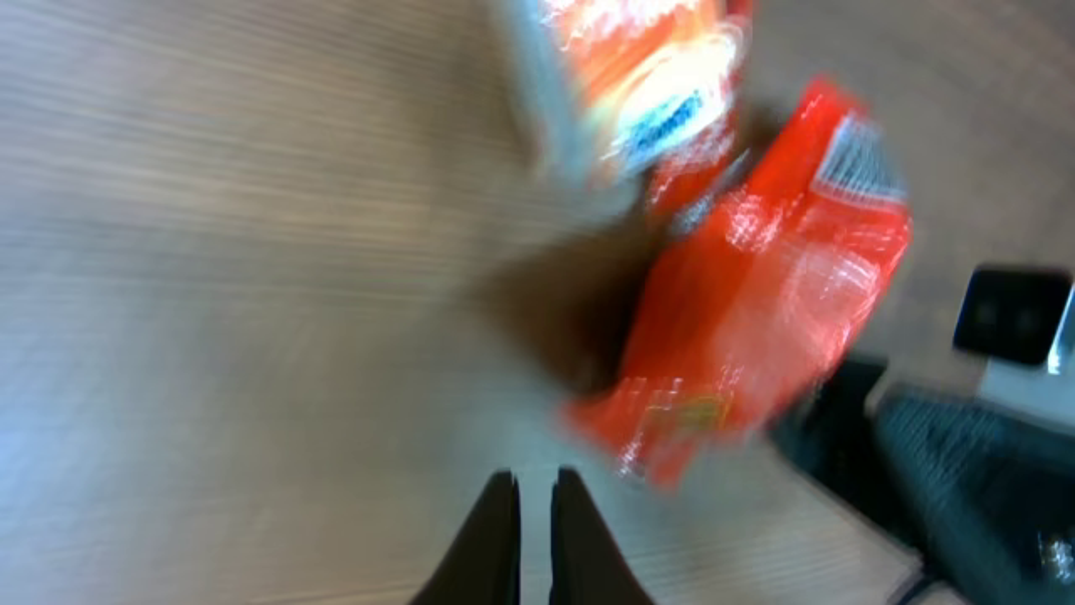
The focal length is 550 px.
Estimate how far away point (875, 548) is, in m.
0.409
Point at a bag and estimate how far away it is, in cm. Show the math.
Position in the image: (766, 286)
Edges: (685, 239), (831, 369)
Size in pixels = sqrt((831 - 685)^2 + (369 - 239)^2) = 195 px
True size: about 6.2 cm
Distance from the camera = focal length * true size / size in pixels = 550 * 6.2 / 195 = 17.5 cm
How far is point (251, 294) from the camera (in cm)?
15.1
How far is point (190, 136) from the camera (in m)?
0.131
